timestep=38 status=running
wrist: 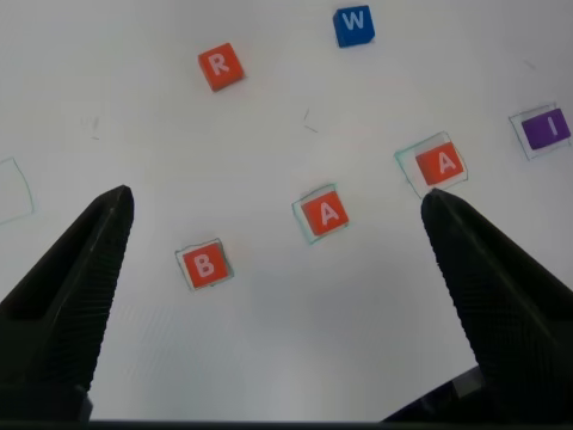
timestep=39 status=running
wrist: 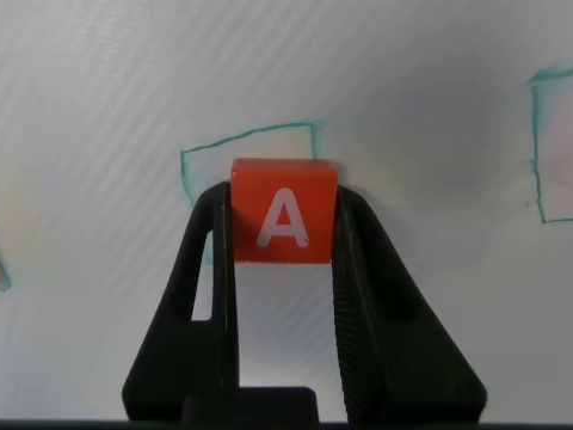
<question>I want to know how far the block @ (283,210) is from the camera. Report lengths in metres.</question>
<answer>0.109 metres</answer>
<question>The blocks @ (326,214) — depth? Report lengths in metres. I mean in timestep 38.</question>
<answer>0.332 metres</answer>
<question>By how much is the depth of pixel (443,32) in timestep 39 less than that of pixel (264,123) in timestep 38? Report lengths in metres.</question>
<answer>0.228 metres</answer>
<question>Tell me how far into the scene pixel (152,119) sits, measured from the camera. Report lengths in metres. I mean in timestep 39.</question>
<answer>0.113 metres</answer>
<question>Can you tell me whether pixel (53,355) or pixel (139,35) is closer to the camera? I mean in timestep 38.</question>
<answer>pixel (53,355)</answer>
